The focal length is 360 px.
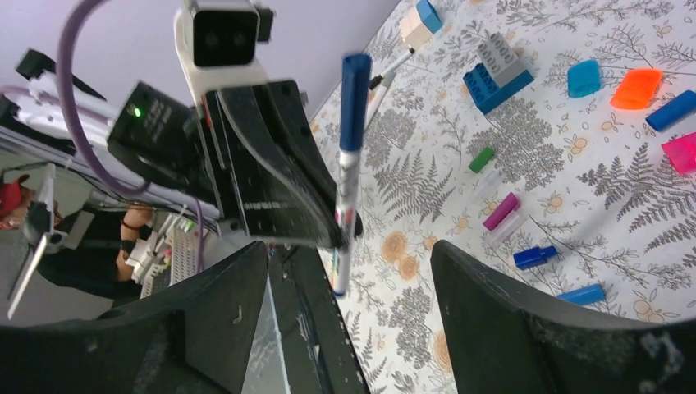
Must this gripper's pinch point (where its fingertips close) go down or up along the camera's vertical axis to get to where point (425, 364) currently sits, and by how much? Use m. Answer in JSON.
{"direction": "down", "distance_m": 0.142}

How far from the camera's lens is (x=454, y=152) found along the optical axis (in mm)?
437

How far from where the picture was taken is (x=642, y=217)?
263mm

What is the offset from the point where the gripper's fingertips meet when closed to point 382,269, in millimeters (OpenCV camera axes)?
(39, 67, 295)

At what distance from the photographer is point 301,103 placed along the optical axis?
24.0cm

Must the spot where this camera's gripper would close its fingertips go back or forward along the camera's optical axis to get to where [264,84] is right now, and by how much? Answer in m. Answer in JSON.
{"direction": "forward", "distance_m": 0.083}

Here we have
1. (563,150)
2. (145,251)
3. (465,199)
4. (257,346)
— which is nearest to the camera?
(563,150)

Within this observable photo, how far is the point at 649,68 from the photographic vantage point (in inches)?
11.93

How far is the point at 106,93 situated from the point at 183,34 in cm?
69.1

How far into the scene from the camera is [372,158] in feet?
1.861

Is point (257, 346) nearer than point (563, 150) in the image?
No

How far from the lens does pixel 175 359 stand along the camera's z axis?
71 mm

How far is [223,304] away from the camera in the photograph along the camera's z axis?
97mm

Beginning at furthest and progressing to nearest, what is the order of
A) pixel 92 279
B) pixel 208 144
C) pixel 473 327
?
pixel 92 279, pixel 208 144, pixel 473 327

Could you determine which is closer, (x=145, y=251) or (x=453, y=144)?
(x=453, y=144)

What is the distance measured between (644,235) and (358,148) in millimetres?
239

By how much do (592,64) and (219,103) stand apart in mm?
339

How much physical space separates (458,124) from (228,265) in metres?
0.404

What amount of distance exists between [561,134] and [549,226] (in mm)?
95

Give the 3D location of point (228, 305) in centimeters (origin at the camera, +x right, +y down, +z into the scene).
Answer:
(-3.5, 3.0, 10.1)

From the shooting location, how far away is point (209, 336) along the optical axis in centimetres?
8.8

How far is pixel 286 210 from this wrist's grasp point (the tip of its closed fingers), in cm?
7.8

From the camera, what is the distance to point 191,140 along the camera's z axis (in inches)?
11.16

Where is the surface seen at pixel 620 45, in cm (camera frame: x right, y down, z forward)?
(25.5, -14.8, 33.3)

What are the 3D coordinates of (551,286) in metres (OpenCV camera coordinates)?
(0.165, 0.070, 0.289)

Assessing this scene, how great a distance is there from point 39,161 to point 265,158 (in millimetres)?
892

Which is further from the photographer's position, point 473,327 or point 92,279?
point 92,279
